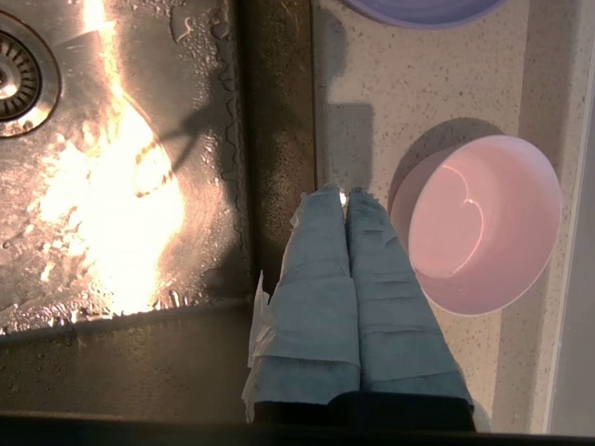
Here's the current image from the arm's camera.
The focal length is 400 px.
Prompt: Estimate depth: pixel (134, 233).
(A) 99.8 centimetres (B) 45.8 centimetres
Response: B

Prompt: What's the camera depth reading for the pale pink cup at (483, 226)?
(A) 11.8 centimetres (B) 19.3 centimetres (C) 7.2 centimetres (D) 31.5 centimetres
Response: D

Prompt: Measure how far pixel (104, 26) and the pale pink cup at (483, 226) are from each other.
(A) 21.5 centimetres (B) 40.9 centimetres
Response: B

